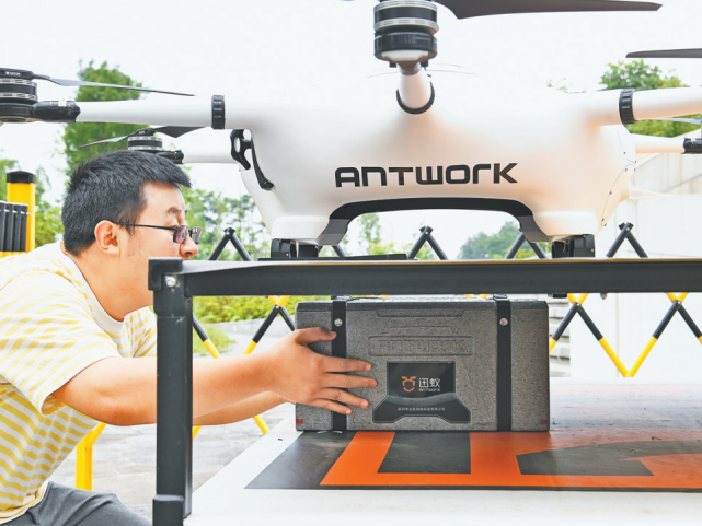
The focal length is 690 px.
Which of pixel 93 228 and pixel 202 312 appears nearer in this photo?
pixel 93 228

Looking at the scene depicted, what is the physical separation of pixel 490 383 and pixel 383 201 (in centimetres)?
46

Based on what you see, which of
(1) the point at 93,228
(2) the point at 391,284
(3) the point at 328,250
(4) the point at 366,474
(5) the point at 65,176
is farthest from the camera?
(5) the point at 65,176

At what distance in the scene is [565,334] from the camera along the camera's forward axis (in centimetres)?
639

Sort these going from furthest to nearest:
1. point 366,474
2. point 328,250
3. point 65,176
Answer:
point 65,176 → point 328,250 → point 366,474

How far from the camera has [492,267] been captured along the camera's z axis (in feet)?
2.90

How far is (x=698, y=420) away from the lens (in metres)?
1.41

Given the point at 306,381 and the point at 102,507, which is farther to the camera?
the point at 102,507

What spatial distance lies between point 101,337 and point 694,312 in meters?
5.13

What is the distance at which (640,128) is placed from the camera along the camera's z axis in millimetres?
12541

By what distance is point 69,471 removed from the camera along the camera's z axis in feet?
12.1

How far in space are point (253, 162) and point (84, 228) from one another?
375mm

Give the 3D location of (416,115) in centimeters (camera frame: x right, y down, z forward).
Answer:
(13, -28, 133)

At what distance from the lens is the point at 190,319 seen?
2.98ft

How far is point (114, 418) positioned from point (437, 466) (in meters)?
0.51

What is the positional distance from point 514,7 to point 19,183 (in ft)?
5.77

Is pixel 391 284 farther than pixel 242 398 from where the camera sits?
No

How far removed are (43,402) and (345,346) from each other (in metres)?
0.54

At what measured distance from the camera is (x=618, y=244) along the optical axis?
3.10m

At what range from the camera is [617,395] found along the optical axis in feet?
5.64

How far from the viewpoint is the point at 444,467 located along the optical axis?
3.65 feet

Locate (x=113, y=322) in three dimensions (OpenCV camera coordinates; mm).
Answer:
(-488, 122, 1441)

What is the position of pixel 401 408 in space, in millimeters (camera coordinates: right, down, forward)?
(100, 288, 1362)
